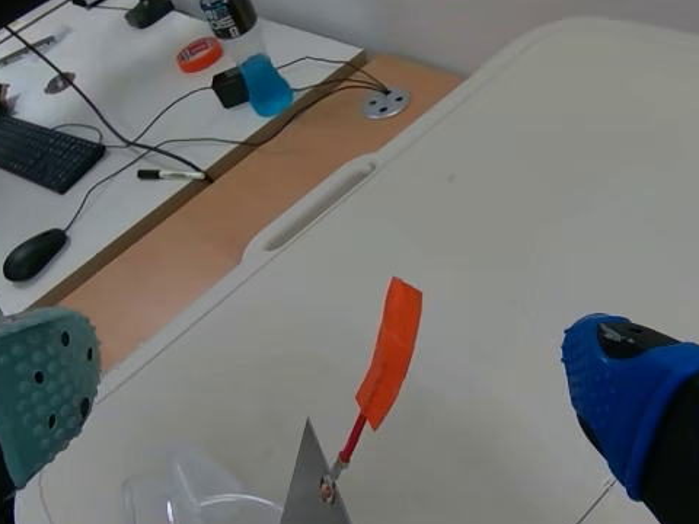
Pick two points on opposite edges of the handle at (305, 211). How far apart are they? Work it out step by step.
Actual size ≈ 12.5 cm
Edges: (244, 261), (373, 157)
Apparent size = sqrt((373 - 244)^2 + (261 - 157)^2) = 166 px
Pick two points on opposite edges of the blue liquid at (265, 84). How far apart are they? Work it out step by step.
Actual size ≈ 5.9 cm
Edges: (249, 97), (279, 74)
Apparent size = sqrt((279 - 249)^2 + (97 - 74)^2) = 38 px
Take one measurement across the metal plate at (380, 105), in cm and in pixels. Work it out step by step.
Actual size ≈ 7.2 cm
Edges: (362, 109), (409, 97)
Apparent size = sqrt((409 - 362)^2 + (109 - 97)^2) = 49 px
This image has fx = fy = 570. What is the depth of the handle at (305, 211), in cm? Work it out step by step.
Depth = focal length * actual size / apparent size = 570 * 12.5 / 166 = 42.9 cm
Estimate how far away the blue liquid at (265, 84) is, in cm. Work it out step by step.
Depth = focal length * actual size / apparent size = 570 * 5.9 / 38 = 88.5 cm
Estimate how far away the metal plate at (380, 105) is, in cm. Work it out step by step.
Depth = focal length * actual size / apparent size = 570 * 7.2 / 49 = 83.8 cm
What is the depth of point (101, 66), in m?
1.231
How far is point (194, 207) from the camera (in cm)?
83.5
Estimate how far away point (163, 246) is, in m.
0.800
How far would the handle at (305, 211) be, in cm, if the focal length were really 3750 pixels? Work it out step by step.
Depth = focal length * actual size / apparent size = 3750 * 12.5 / 166 = 282.4 cm
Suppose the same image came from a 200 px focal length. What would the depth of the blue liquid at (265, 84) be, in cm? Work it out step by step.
Depth = focal length * actual size / apparent size = 200 * 5.9 / 38 = 31.1 cm
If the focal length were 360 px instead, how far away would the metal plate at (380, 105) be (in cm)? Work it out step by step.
Depth = focal length * actual size / apparent size = 360 * 7.2 / 49 = 52.9 cm
